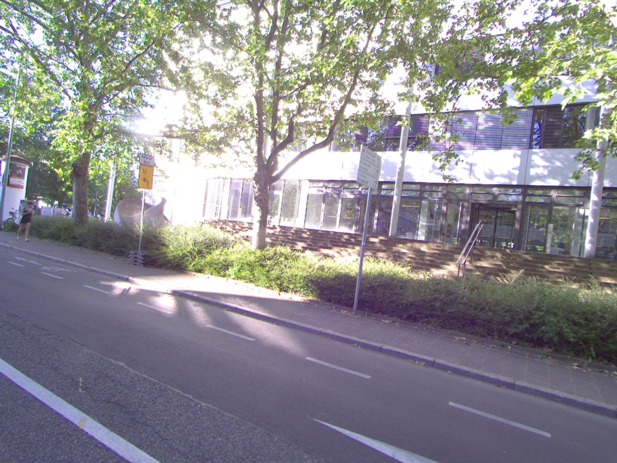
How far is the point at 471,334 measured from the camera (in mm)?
7568

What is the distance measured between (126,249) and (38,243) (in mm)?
5187

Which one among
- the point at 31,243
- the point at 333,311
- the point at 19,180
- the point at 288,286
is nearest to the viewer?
the point at 333,311

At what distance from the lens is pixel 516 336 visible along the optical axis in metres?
7.14

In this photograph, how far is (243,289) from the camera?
10015 millimetres

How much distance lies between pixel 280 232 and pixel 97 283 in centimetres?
1169

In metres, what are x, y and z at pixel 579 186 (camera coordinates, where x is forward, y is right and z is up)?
(17.38, 12.30, 1.96)

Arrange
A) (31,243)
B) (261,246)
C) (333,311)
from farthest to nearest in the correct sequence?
(31,243), (261,246), (333,311)

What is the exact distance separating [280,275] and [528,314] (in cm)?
569

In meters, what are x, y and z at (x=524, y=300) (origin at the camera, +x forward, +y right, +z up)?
(7.33, 4.17, -1.29)

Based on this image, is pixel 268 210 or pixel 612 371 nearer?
pixel 612 371

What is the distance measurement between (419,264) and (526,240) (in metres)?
7.27

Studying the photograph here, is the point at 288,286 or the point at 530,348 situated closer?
the point at 530,348

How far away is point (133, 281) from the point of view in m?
9.83

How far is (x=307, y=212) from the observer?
25379mm

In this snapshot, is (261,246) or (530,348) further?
(261,246)

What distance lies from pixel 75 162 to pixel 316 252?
10.9 metres

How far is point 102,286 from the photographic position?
8.70 m

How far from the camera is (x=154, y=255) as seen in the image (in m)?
12.3

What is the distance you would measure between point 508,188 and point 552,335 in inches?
749

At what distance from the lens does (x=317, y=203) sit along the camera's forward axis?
1023 inches

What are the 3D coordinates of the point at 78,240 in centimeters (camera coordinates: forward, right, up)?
(1535, -932, -35)

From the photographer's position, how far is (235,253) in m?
11.6
